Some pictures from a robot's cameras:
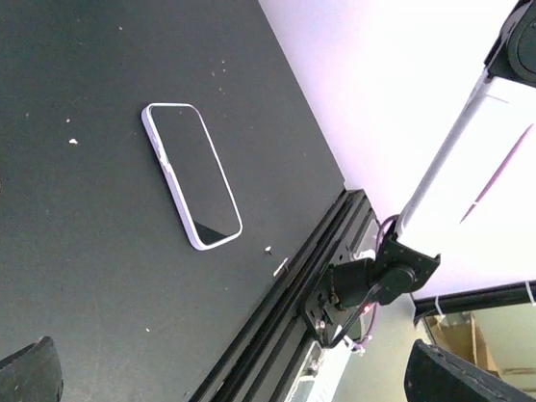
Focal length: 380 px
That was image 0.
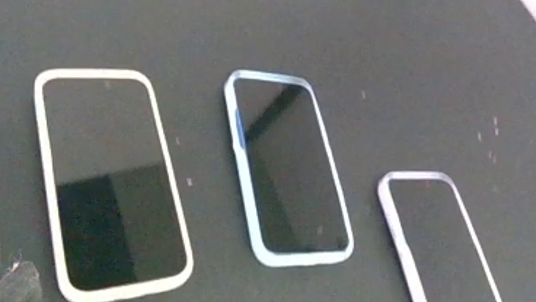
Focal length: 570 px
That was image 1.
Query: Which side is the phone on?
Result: left
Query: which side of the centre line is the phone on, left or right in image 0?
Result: left
